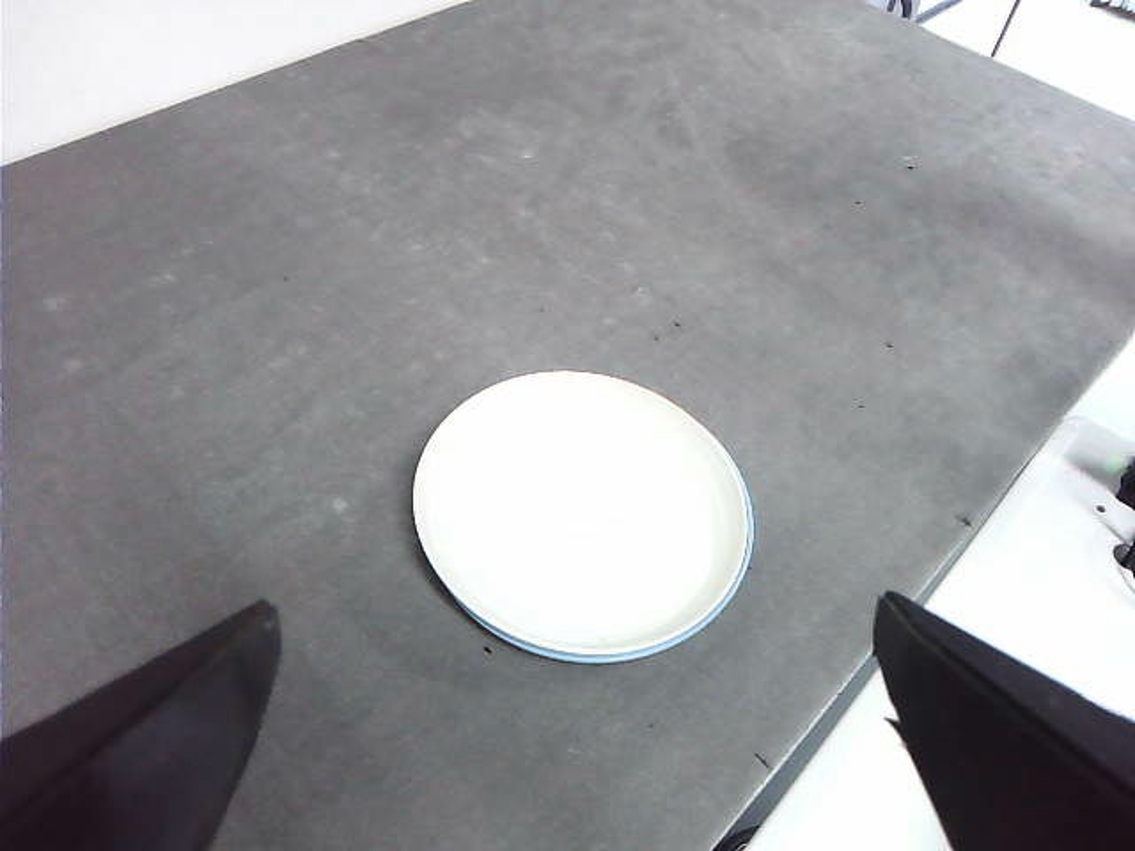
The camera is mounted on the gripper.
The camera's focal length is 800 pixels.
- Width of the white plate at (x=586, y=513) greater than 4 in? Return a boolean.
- True
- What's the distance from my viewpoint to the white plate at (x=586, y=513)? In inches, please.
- In this image, the depth of the white plate at (x=586, y=513) is roughly 20.1 in.
